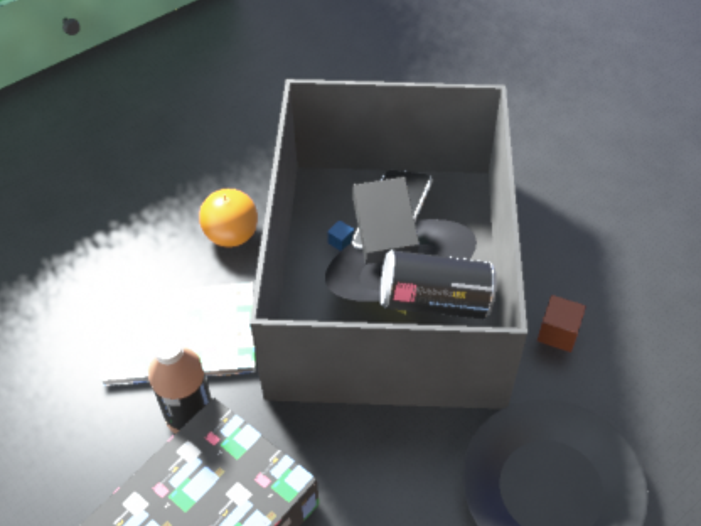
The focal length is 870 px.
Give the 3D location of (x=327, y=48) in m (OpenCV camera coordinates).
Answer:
(-0.040, -0.371, 1.496)

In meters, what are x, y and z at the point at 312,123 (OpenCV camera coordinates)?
(-0.055, -0.200, 1.246)

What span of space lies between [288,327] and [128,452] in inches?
10.44

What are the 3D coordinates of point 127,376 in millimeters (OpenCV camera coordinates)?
(-276, 140, 1089)

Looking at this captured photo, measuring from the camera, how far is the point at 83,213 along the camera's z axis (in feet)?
4.18

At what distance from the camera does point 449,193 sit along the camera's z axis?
1.28 metres

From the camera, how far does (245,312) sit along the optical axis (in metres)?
1.14

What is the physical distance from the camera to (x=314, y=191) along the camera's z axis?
1289mm

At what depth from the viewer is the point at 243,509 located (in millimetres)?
928

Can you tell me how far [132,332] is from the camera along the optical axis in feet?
3.70

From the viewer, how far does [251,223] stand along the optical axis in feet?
3.92

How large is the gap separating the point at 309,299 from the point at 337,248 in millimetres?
92

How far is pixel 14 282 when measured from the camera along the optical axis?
3.933 feet

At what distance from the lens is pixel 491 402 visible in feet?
3.47
